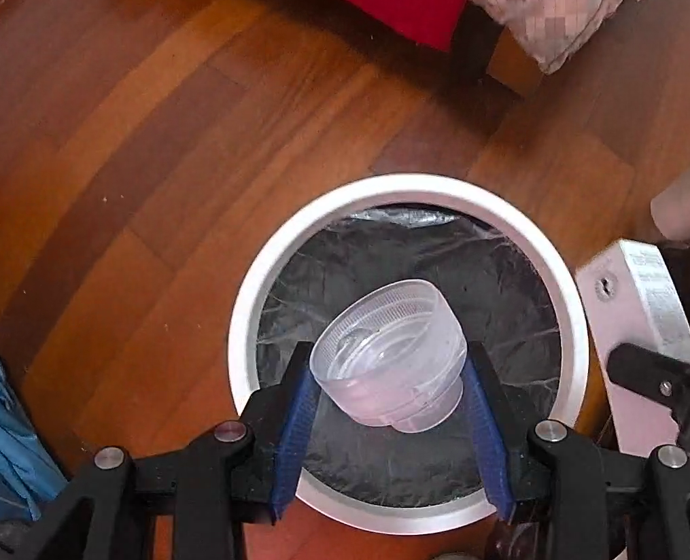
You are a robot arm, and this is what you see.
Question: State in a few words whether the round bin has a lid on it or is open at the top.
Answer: Open at the top

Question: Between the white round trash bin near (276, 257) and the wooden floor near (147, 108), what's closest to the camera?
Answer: The white round trash bin, it seems.

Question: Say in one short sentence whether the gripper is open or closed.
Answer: The gripper is partly open, with its jaws on either side of a clear plastic cup.

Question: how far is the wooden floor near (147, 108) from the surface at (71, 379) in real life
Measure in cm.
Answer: 45.1 centimetres

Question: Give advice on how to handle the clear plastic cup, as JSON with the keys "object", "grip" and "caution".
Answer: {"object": "clear plastic cup", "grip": "hold it gently by opposite sides", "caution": "avoid squeezing hard, as thin plastic may bend or crack"}

